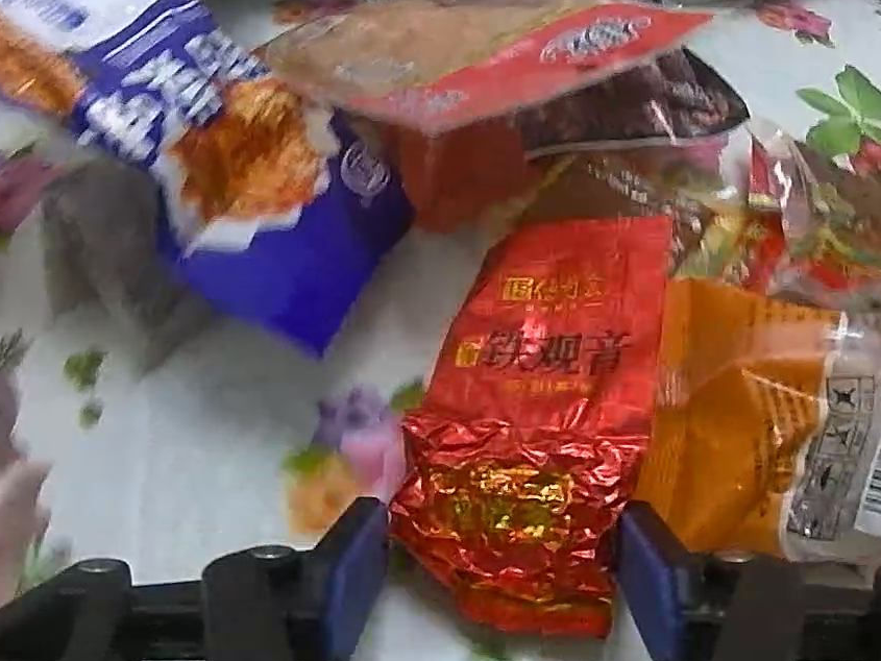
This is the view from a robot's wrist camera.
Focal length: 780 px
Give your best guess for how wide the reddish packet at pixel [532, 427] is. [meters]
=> Approx. 0.050 m
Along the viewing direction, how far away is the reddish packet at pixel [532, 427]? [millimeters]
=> Approx. 160 mm
